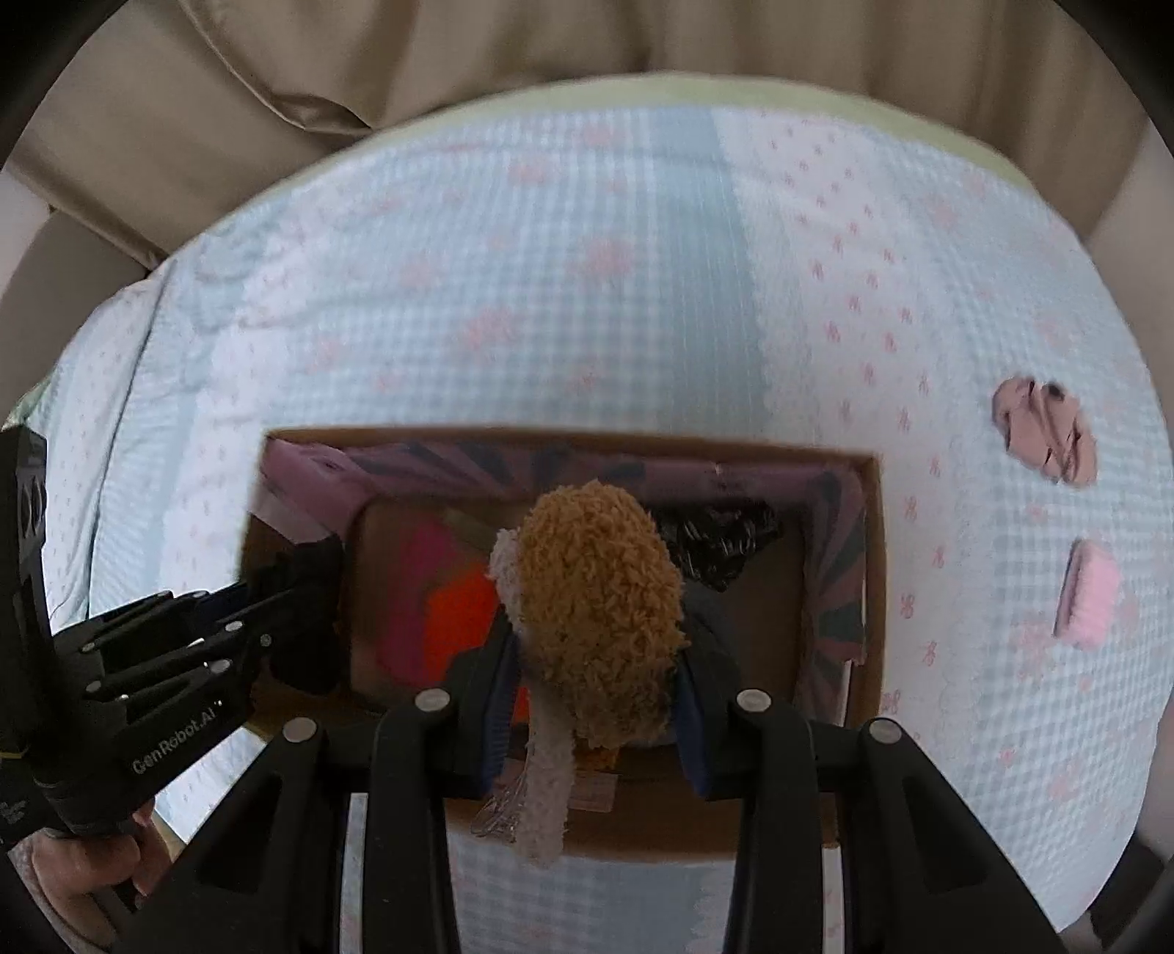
Q1. Tell me if the orange fluffy plush at 596,574 would slide into a 1.7 centimetres opening without touching the sides. Reply YES or NO.
A1. NO.

Q2. Guess how far the orange fluffy plush at 596,574 is from the lens. Use cm.
A2. 9.4 centimetres.

